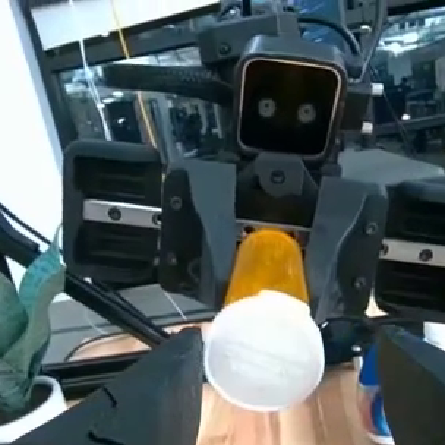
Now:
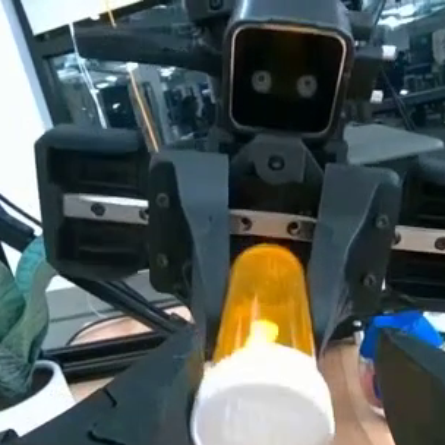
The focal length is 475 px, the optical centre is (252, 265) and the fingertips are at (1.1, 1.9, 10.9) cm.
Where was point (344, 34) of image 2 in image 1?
[339, 68]
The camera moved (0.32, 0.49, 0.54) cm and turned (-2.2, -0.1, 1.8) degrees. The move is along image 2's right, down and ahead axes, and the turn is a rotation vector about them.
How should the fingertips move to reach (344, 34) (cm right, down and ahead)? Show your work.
Same point in image 1: (339, 68)
Lens distortion: small
With the camera's turn undone = (339, 68) rotated by (2.2, 0.1, -1.8) degrees = (335, 43)
Disparity in x = 335 - 344 = -9 px, too small to triangulate
Depth ≈ 16.5 cm
Right of the camera = (x - centre x) · depth / focal length = (344 - 252) · 16.5 / 475 = 3.2 cm
Down from the camera = (y - centre y) · depth / focal length = (34 - 265) · 16.5 / 475 = -8.0 cm
From the fingertips = (right, down, depth) - fingertips = (3.2, -8.0, 16.5) - (1.1, 1.9, 10.9) = (2.1, -9.9, 5.6) cm
Between the fingers? no
